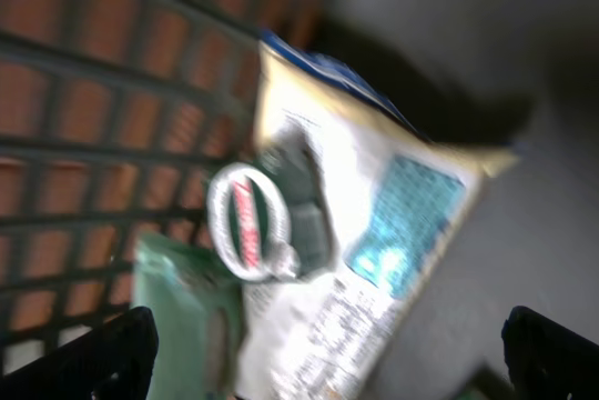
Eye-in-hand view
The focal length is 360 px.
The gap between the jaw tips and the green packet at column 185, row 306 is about 4.9 inches.
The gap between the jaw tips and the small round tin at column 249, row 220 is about 3.9 inches.
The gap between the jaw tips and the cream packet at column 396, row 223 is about 2.9 inches.
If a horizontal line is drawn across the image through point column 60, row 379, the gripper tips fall above it.
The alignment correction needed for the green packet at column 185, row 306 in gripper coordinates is 2.9 inches to the left and 2.5 inches down.
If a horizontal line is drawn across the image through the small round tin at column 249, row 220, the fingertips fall below it.
